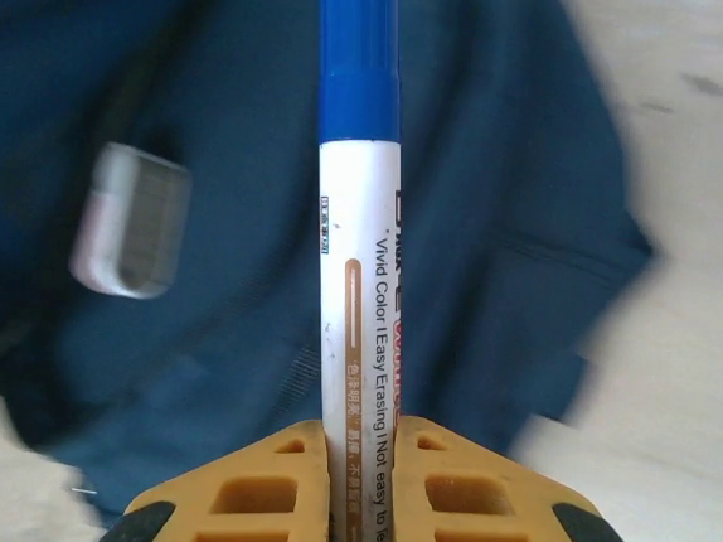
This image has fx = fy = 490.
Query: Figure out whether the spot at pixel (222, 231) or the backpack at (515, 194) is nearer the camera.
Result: backpack at (515, 194)
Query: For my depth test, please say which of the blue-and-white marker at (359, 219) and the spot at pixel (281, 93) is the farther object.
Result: spot at pixel (281, 93)
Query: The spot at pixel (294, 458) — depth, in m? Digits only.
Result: 0.076
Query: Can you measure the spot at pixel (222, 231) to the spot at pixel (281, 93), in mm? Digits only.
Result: 70
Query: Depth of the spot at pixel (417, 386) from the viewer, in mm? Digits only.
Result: 198
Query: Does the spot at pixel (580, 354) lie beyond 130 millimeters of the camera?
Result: yes
